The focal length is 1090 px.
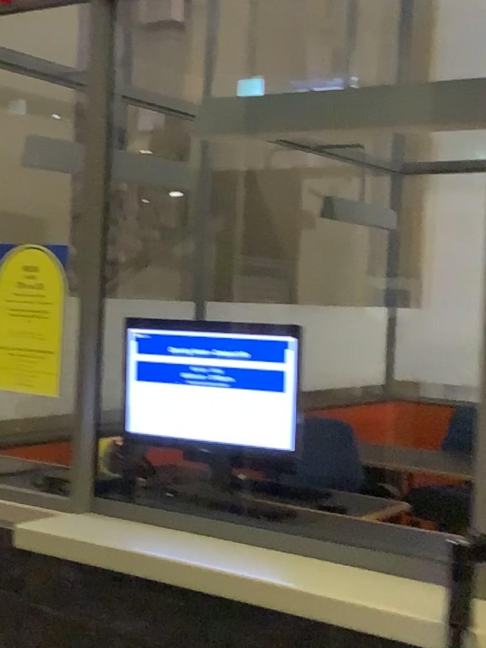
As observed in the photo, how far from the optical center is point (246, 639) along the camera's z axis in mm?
2595

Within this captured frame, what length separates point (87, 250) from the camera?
9.50 ft

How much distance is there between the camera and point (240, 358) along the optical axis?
115 inches

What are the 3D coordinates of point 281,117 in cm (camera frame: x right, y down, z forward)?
(11, -56, 297)

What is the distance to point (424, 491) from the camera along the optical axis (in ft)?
9.63

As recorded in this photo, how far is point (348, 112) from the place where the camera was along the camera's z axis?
2842 millimetres

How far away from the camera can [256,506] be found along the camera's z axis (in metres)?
2.90

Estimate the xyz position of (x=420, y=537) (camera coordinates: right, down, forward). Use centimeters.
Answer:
(42, 50, 260)

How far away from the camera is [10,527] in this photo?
282 cm

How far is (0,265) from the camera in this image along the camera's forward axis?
3.11 m

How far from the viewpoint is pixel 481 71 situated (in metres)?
2.68

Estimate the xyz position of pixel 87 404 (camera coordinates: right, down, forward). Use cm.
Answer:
(-42, 22, 294)
